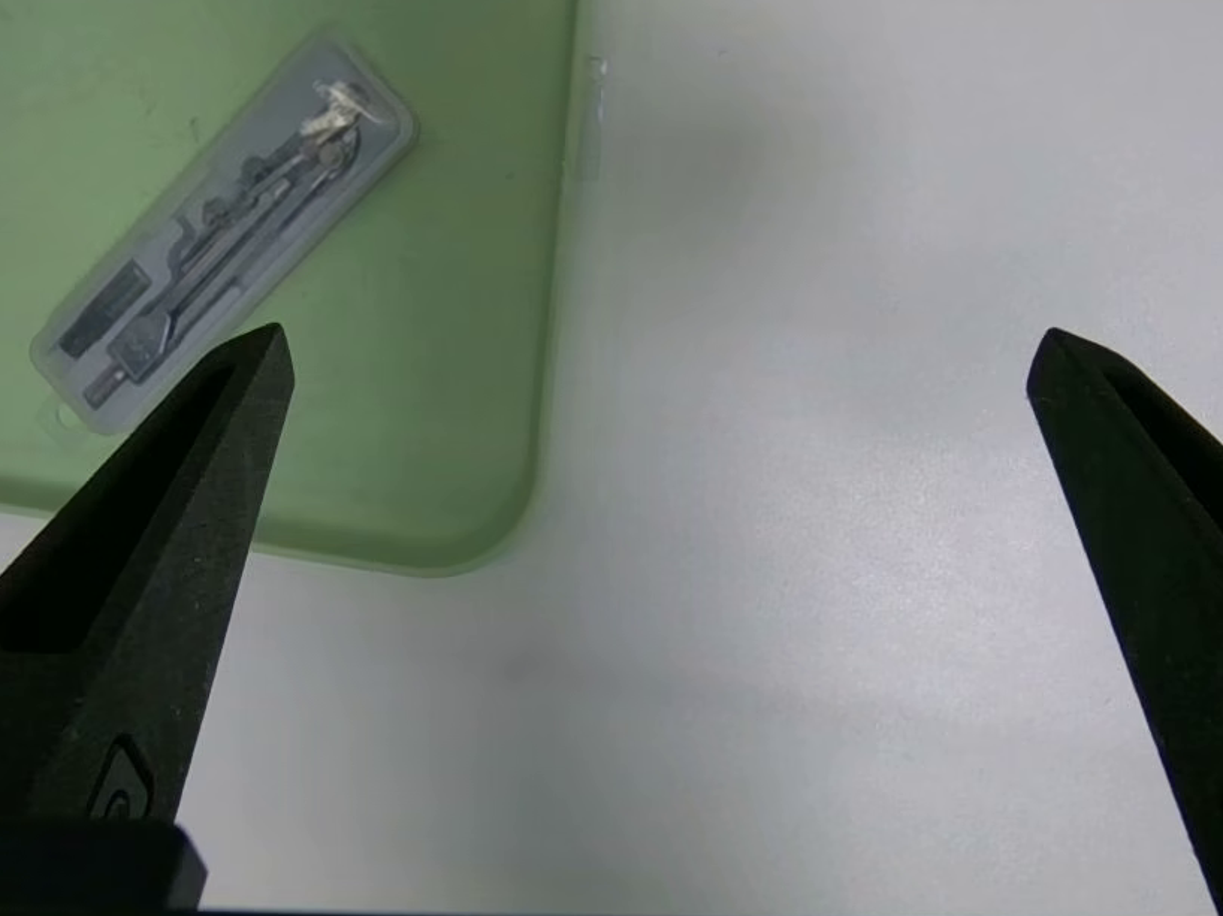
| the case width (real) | 3.8 cm |
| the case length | 12.5 cm |
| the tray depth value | 26.2 cm |
